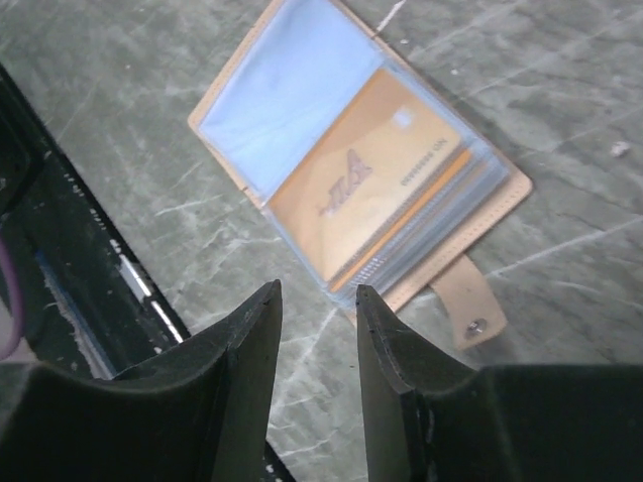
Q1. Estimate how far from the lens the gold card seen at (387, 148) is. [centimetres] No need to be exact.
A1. about 19 cm

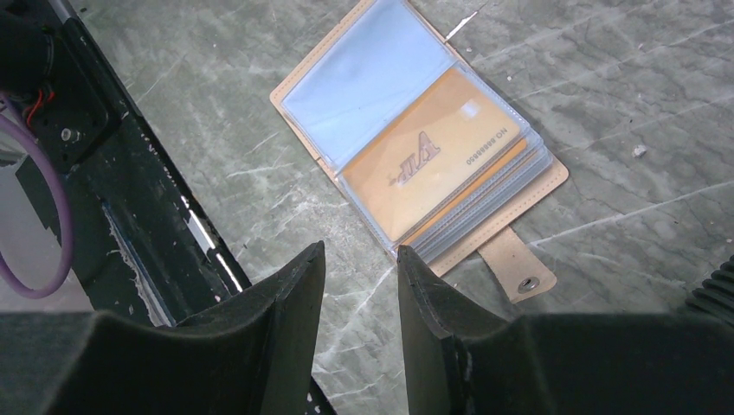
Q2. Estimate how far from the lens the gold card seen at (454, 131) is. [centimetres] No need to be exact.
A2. about 19 cm

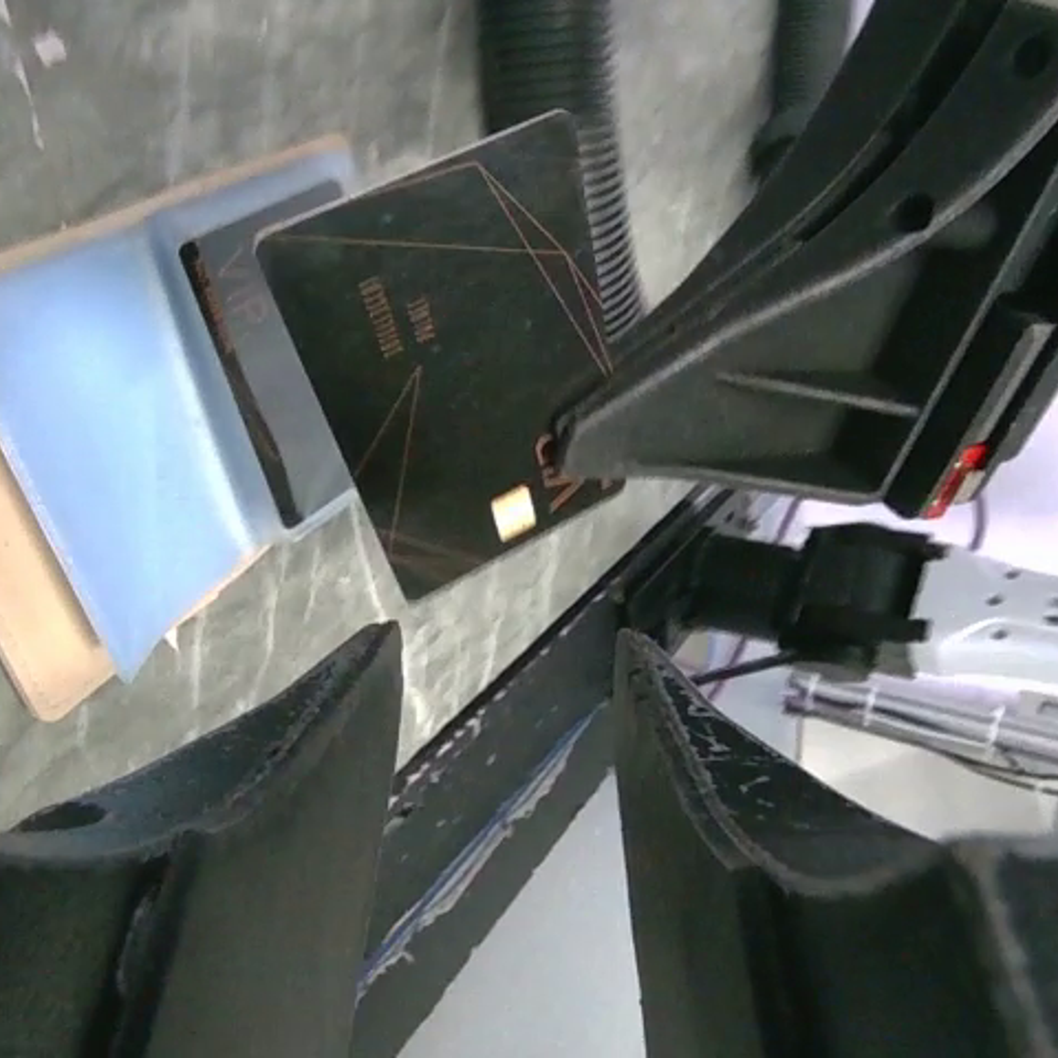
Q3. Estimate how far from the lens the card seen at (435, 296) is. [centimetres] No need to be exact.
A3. about 16 cm

